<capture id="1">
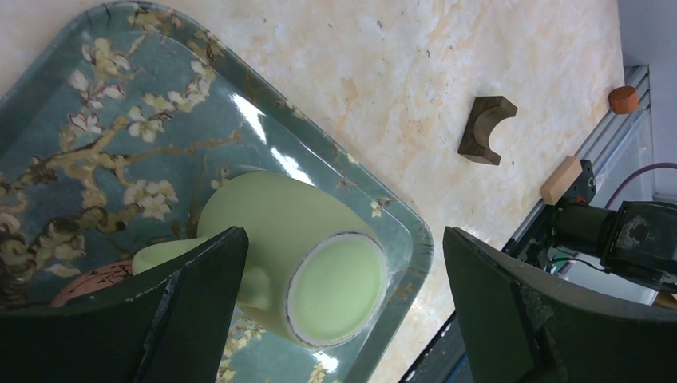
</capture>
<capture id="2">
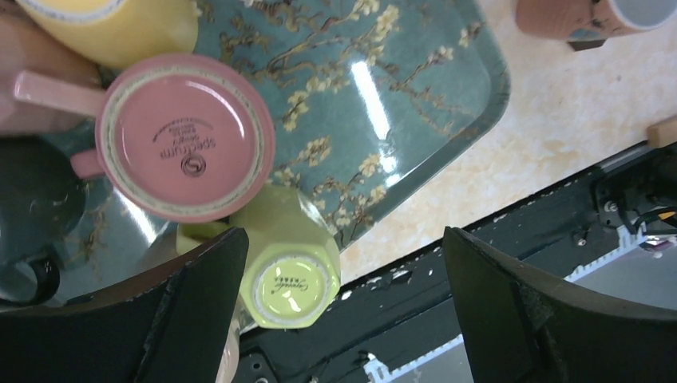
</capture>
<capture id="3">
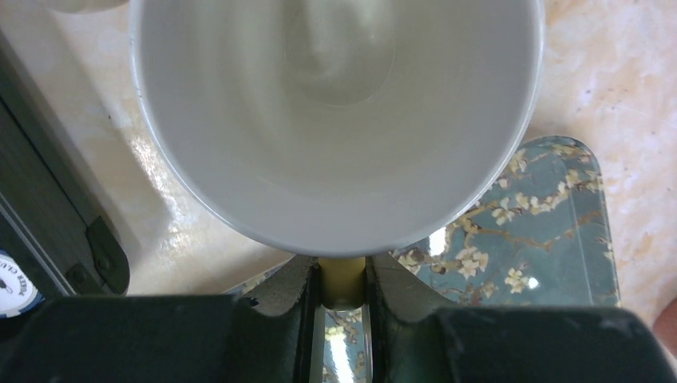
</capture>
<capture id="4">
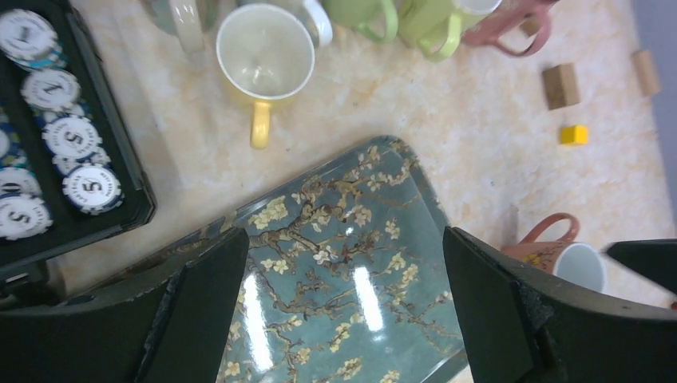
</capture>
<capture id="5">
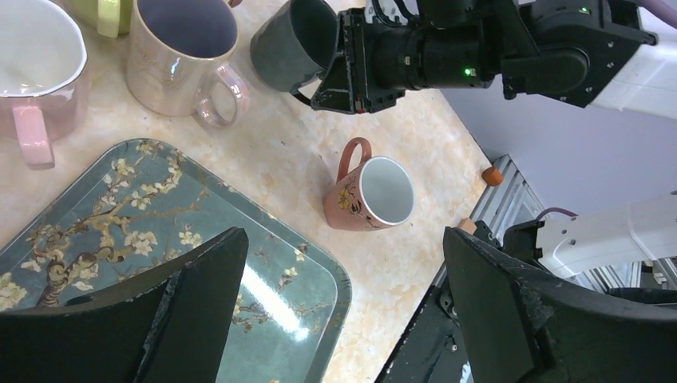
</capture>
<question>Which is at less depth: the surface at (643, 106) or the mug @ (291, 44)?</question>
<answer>Between the mug @ (291, 44) and the surface at (643, 106), the nearer to the camera turns out to be the surface at (643, 106).</answer>
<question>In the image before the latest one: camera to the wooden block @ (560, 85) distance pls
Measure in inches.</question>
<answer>In camera coordinates, the wooden block @ (560, 85) has a depth of 19.6 in.</answer>
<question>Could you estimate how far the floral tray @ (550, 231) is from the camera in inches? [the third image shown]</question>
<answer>The estimated depth of the floral tray @ (550, 231) from the camera is 9.7 in.</answer>
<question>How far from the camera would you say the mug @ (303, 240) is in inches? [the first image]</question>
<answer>Along the camera's viewing axis, the mug @ (303, 240) is 5.4 in out.</answer>
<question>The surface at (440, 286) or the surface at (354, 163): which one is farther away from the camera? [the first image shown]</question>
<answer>Seen from the camera, of the surface at (440, 286) and the surface at (354, 163) the further one is the surface at (440, 286).</answer>
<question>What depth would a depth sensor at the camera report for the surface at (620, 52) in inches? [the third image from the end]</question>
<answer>The camera is separated from the surface at (620, 52) by 8.3 in.</answer>
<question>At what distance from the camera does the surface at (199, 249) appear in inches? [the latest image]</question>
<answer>The photo places the surface at (199, 249) at a depth of 4.5 in.</answer>
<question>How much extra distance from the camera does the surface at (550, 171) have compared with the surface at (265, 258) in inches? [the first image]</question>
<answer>Subtracting the depth of the surface at (265, 258) from that of the surface at (550, 171) gives 12.2 in.</answer>
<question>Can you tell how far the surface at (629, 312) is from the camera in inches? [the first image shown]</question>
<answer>Looking through the camera, the surface at (629, 312) is about 2.4 in away.</answer>
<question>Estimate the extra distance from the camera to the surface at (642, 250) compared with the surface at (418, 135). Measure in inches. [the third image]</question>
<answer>Relative to the surface at (418, 135), the surface at (642, 250) is further back by 6.7 in.</answer>
